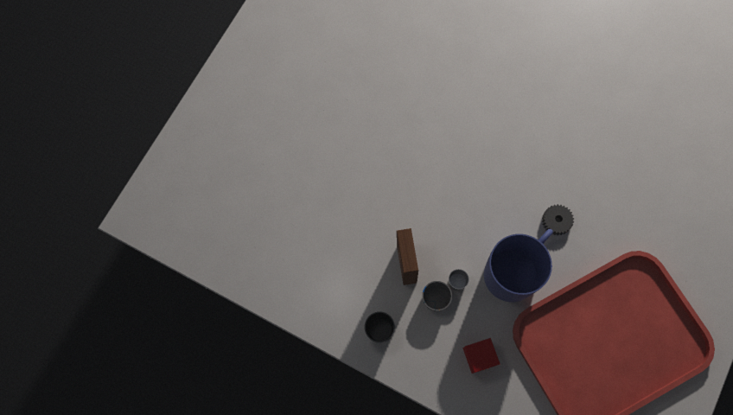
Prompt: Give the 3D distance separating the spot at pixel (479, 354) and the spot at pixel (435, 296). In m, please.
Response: 0.123

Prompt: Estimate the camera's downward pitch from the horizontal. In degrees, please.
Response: 73

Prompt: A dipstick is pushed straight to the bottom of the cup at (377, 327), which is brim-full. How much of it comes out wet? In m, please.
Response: 0.047

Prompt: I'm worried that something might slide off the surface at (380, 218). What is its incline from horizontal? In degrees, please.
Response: 0

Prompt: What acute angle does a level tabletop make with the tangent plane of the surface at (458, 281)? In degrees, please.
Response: 0

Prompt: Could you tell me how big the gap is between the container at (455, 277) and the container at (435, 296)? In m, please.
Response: 0.004

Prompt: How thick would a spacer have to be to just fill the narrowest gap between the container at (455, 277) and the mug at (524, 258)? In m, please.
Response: 0.028

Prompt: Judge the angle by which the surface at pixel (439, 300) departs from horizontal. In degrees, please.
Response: 0

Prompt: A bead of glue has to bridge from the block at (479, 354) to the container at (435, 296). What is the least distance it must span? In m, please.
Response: 0.068

